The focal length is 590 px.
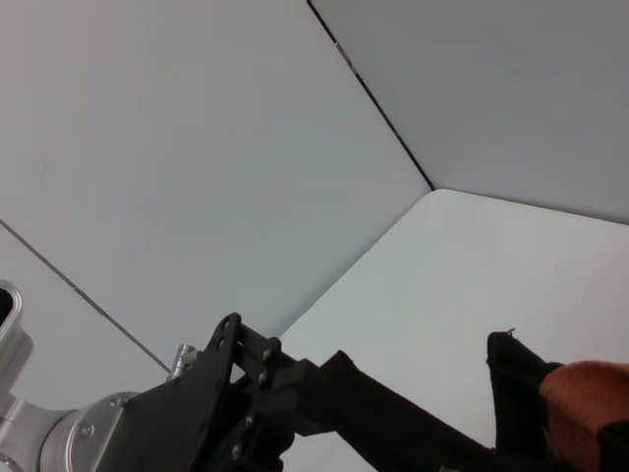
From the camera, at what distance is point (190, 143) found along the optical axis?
658 mm

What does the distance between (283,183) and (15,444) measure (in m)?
0.482

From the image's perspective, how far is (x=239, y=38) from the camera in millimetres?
654

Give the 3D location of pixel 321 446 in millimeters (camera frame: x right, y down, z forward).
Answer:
(1, 191, 546)

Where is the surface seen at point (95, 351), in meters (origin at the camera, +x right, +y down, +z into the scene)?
(-0.252, 0.128, 0.671)

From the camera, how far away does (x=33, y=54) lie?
580 millimetres

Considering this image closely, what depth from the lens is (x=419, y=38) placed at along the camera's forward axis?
562mm

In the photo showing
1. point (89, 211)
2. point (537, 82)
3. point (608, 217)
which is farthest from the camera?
point (89, 211)

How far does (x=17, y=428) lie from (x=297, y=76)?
51.2 centimetres

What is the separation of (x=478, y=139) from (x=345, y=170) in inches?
7.18

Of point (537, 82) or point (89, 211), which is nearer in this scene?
point (537, 82)

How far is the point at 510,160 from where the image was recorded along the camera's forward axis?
1.962 feet

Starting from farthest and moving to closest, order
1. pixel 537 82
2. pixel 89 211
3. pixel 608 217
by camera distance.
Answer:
pixel 89 211 → pixel 608 217 → pixel 537 82

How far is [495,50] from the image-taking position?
0.491 m

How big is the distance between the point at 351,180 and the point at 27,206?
36.5 centimetres

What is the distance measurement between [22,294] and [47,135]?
0.550 feet

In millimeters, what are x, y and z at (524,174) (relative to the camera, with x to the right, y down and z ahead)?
(203, -63, 598)

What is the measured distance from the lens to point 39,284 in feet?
2.074

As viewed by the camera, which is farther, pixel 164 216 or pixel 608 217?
pixel 164 216

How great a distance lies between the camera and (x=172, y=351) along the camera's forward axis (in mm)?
706

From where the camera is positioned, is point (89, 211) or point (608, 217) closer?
point (608, 217)

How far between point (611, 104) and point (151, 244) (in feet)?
1.554

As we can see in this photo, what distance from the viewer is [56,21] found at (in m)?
0.581
